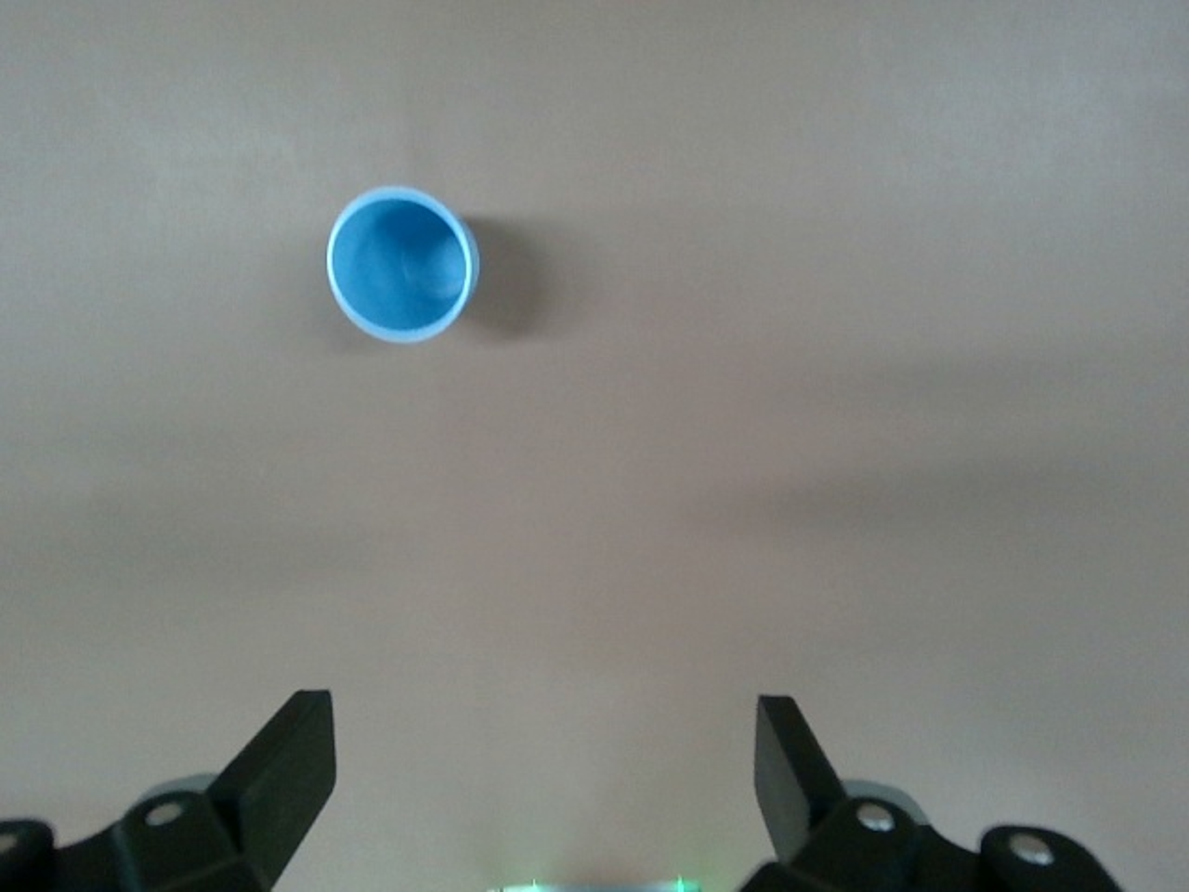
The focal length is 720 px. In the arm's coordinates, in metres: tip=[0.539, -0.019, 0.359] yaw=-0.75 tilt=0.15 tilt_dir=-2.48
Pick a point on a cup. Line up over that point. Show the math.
Cup: at (402, 255)
Going straight down, the gripper lands at: (590, 402)
Offset right in the picture ≈ -0.125 m
Offset up in the picture ≈ 0.102 m
Picture right, in the arm's axes = (cos(yaw), sin(yaw)) = (cos(-0.75), sin(-0.75)) = (0.732, -0.682)
Picture up, in the arm's axes = (-sin(yaw), cos(yaw)) = (0.682, 0.732)
Move = offset right × picture right + offset up × picture up = -0.125 × (0.732, -0.682) + 0.102 × (0.682, 0.732) = (-0.022, 0.160) m
Goal = tip + move = (0.539, -0.019) + (-0.022, 0.160) = (0.517, 0.141) m
Length of the move = √((-0.022)² + 0.160²) = 0.162 m
Lined up already (within 0.02 m)? 0.162 ≥ 0.02, so no
